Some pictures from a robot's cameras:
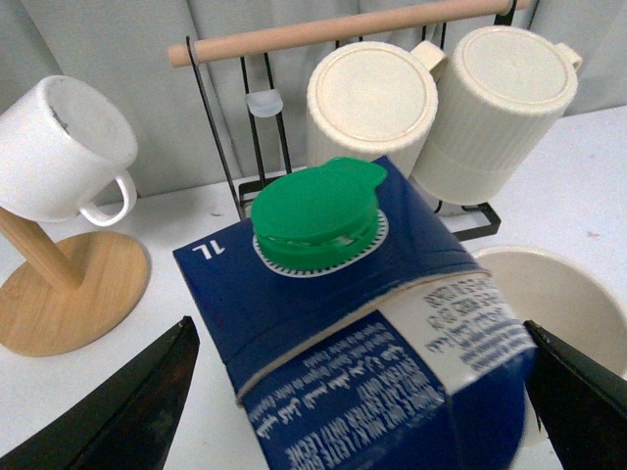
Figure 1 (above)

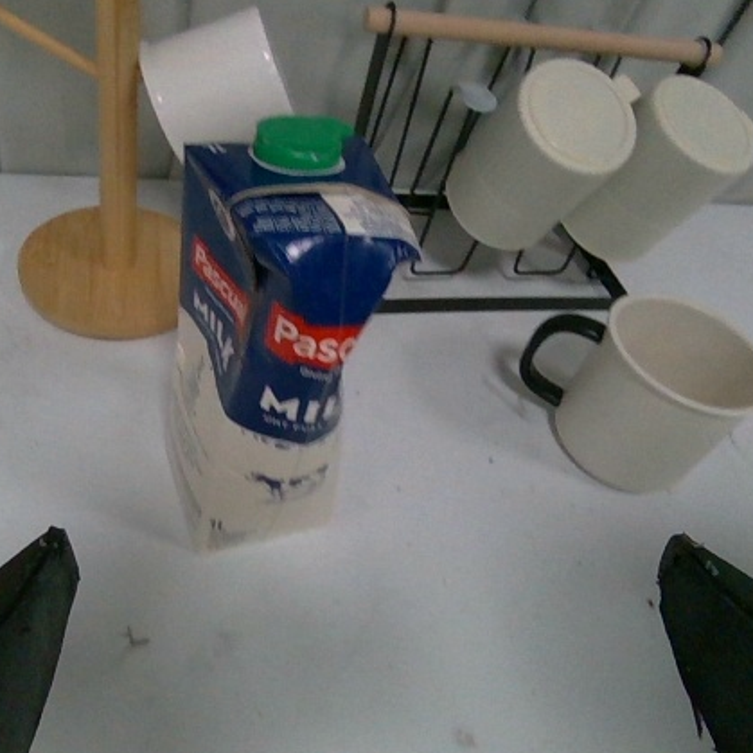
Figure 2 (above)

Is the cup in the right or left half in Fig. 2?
Right
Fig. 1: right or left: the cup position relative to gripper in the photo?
Left
